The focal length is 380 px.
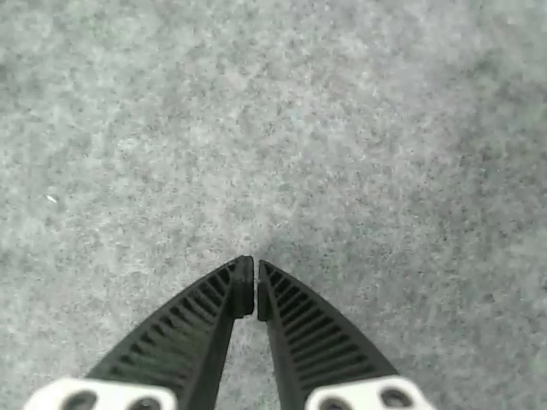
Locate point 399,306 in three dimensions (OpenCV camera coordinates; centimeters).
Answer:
(4.1, 3.5, 13.5)

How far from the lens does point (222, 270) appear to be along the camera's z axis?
0.120 meters

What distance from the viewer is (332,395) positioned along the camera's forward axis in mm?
73

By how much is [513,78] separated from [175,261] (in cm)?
13.8

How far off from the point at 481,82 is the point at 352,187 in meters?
0.061

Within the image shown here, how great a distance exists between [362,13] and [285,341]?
11.8cm

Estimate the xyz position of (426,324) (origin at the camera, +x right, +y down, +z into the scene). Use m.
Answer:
(0.050, 0.041, 0.134)

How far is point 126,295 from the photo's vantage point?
0.136m

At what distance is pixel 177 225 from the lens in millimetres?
137

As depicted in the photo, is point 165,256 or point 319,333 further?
point 165,256

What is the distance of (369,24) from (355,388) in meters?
0.123

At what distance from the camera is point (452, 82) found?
140 millimetres

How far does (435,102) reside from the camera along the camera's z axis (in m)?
0.140

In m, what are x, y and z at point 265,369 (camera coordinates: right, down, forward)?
(-0.006, 0.057, 0.134)

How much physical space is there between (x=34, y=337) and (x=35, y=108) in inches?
3.24

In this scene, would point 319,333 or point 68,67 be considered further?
point 68,67

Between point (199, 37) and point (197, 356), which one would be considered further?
point (199, 37)

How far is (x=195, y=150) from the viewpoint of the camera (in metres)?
0.139

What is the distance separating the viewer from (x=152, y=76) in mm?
141

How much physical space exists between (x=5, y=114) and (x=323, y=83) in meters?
0.117

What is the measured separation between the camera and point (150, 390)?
0.240ft
